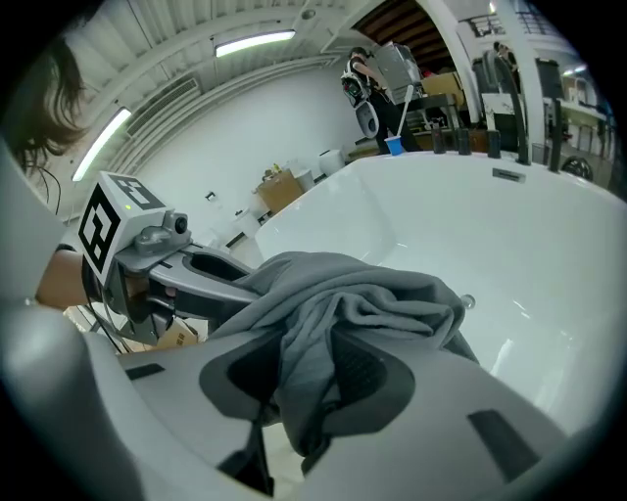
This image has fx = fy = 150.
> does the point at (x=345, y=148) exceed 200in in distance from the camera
no
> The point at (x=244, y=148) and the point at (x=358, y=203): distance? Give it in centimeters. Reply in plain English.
The distance separating the point at (x=244, y=148) and the point at (x=358, y=203) is roughly 279.8cm.
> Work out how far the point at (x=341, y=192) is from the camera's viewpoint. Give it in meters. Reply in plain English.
The point at (x=341, y=192) lies at roughly 0.721m from the camera.
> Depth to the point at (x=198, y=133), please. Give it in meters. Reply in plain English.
The depth of the point at (x=198, y=133) is 1.850m.
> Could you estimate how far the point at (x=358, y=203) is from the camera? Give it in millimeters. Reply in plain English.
The point at (x=358, y=203) lies at roughly 736mm from the camera.
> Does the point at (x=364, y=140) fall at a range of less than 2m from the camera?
no
